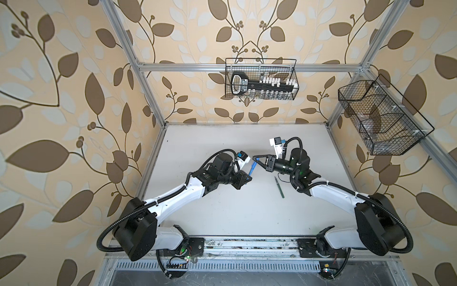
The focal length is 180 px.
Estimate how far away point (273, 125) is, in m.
1.218
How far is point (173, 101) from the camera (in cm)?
112.8
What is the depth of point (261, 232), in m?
0.791
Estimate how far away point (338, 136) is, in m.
1.194
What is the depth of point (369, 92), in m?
0.854
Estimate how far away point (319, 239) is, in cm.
66.9
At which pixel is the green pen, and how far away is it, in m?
(280, 190), 0.914 m
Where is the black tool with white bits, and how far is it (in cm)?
(272, 82), 83.1 cm
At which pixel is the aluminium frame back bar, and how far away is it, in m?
(280, 67), 0.916 m
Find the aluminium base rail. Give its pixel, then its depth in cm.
(217, 254), 74.2 cm
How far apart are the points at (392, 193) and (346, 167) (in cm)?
29.3
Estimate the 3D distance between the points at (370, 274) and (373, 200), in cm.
48.5
